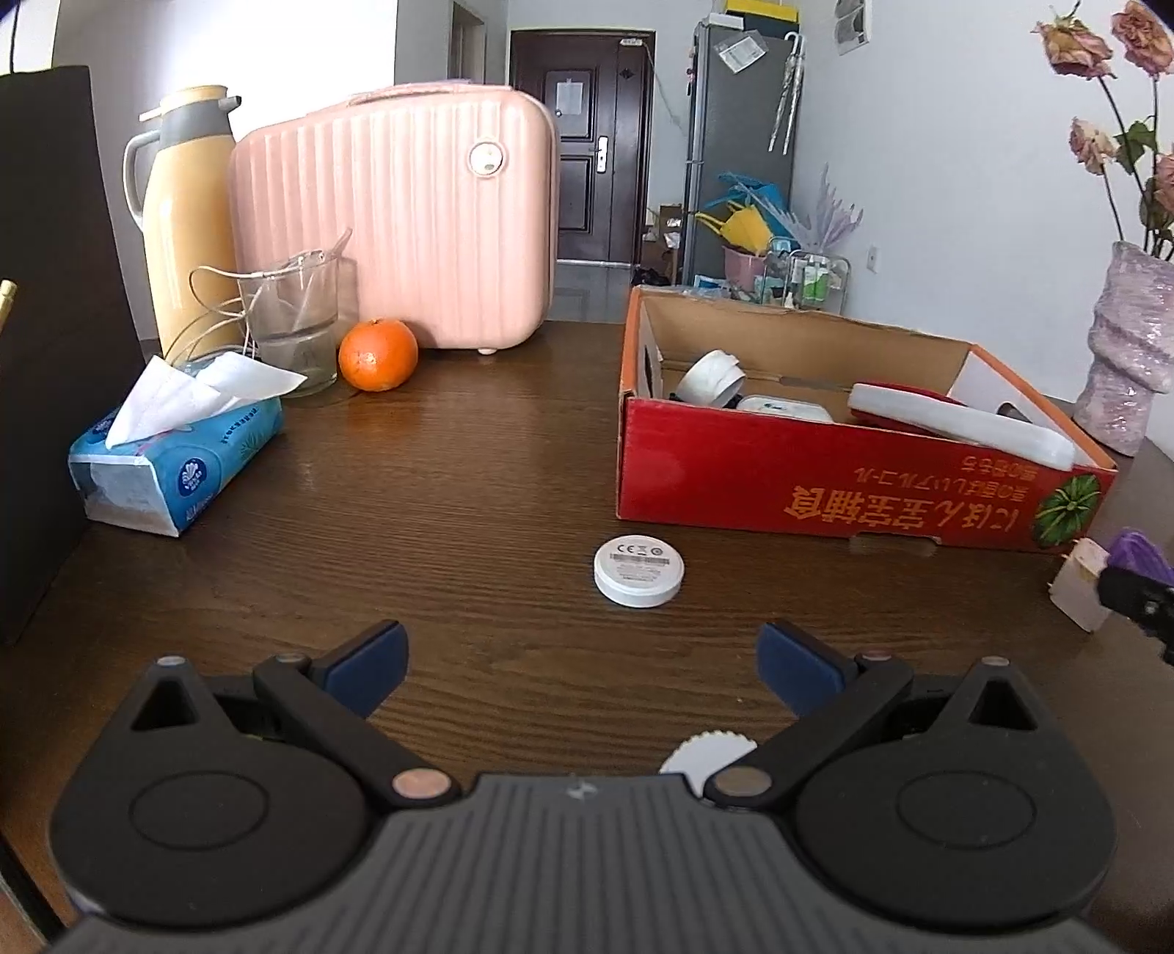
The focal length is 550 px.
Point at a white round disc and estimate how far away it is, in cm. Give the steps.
Location: (639, 570)
Endpoints: (593, 572), (684, 572)
Apparent size = 684 − 593 = 91 px
Real size ≈ 4.1 cm
Distance = focal length × real size ÷ apparent size = 550 × 4.1 ÷ 91 = 24.8 cm
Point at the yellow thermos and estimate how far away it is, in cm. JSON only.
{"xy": [183, 219], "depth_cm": 39.0}
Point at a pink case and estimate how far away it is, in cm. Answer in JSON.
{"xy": [396, 219], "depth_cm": 39.4}
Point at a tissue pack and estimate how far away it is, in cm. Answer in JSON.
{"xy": [175, 454], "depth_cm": 24.2}
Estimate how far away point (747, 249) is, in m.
2.318
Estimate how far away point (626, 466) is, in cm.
26.2
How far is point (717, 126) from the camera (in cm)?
235.2
